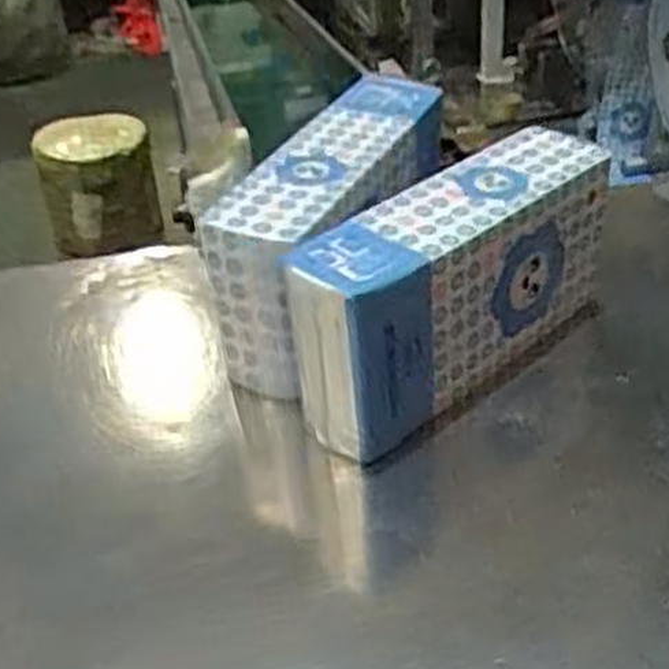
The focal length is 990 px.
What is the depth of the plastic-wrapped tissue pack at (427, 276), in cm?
86.0
